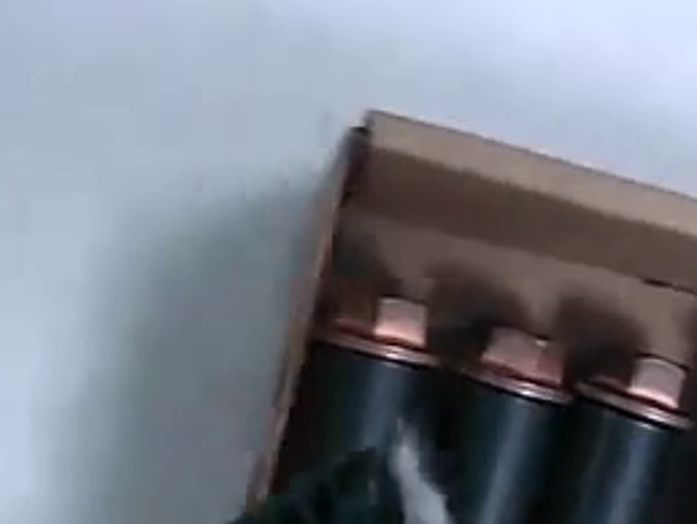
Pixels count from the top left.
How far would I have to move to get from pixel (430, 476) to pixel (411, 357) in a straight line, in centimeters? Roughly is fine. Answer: approx. 2 cm
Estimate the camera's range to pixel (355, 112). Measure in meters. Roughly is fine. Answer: approx. 0.19 m
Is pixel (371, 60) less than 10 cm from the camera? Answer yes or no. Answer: no
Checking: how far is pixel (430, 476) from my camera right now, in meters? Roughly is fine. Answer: approx. 0.18 m
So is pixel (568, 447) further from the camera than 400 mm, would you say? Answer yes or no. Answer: no
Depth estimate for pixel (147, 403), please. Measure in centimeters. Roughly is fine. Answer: approx. 19 cm
